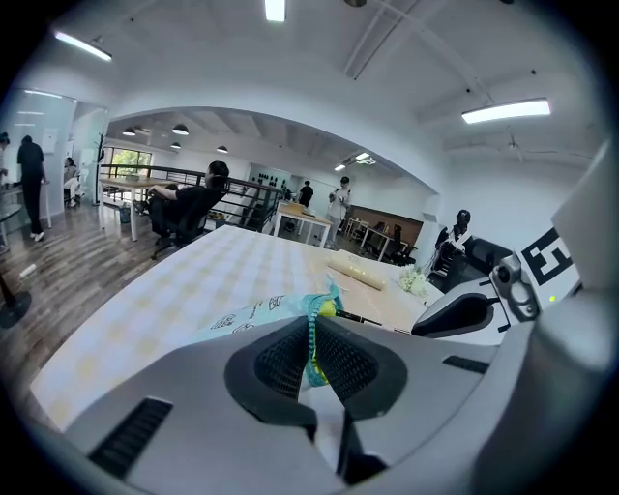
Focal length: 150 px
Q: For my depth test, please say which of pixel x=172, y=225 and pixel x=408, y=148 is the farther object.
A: pixel x=408, y=148
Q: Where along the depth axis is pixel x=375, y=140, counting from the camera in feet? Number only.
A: 7.5
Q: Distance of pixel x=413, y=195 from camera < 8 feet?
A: Nope
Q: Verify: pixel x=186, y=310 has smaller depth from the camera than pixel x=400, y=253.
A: Yep
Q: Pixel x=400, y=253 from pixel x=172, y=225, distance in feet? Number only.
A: 14.0
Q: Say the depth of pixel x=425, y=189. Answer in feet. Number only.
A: 10.4
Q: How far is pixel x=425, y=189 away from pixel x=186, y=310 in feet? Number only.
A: 15.6
